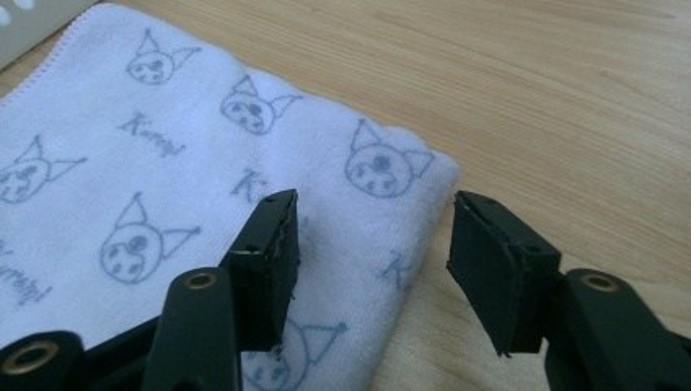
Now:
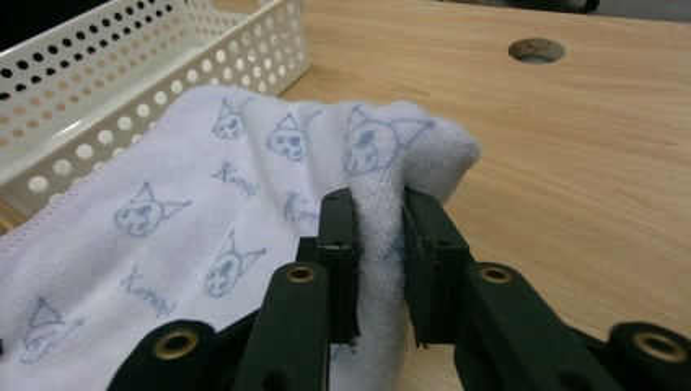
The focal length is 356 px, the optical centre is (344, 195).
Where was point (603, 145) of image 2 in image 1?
[585, 20]
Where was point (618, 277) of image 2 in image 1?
[599, 185]
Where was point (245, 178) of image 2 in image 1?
moved
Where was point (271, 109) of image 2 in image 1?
moved
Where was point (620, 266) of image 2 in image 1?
[602, 170]
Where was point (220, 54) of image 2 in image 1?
out of view
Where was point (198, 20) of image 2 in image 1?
out of view
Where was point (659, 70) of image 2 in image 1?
out of view
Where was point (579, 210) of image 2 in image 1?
[552, 100]
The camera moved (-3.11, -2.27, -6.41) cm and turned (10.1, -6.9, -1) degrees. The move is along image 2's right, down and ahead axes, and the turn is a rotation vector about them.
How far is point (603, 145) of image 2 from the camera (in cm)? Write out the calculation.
In image 1: (585, 20)
Lens distortion: small
Without the rotation = (585, 20) rotated by (-10.1, 6.9, 1) degrees = (636, 85)
Shift in y = 85 − 145 = -60 px
Pixels from centre = 85 − 195 = -110 px
Depth = (focal length × move down − pixels from centre × move ahead) ÷ shift = (356 × (-2.27) − (-110) × (-6.41)) ÷ (-60) = (-808.12 − 705.1) ÷ (-60) = -1513.22 ÷ (-60) = 25.2 cm
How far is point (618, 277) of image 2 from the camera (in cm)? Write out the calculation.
In image 1: (599, 185)
Lens distortion: small
Without the rotation = (599, 185) rotated by (-10.1, 6.9, 1) degrees = (674, 256)
Shift in x = 674 − 618 = 56 px
Pixels from centre = 674 − 344 = 330 px
Depth = (focal length × move right − pixels from centre × move ahead) ÷ shift = (356 × (-3.11) − 330 × (-6.41)) ÷ 56 = (-1107.16 − (-2115.3)) ÷ 56 = 1008.14 ÷ 56 = 18.0 cm
